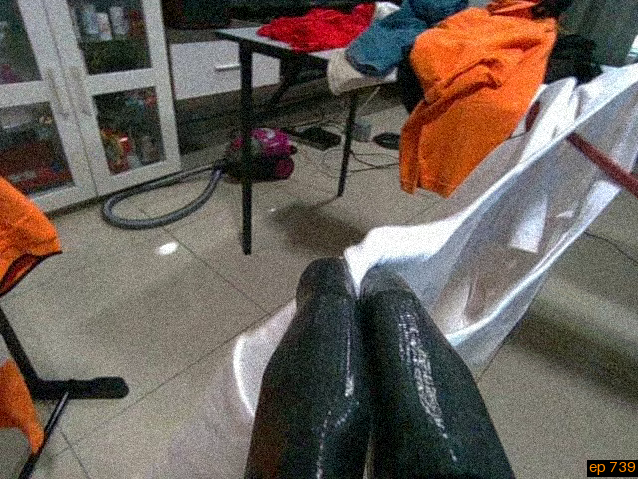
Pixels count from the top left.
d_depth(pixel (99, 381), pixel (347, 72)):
12 centimetres
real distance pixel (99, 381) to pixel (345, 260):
100 centimetres
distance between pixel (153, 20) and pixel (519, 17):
113 centimetres
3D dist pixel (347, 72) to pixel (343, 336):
79 centimetres
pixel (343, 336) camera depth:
6 centimetres
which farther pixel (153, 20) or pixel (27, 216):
pixel (153, 20)
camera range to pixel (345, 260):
9 centimetres
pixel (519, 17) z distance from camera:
73 centimetres
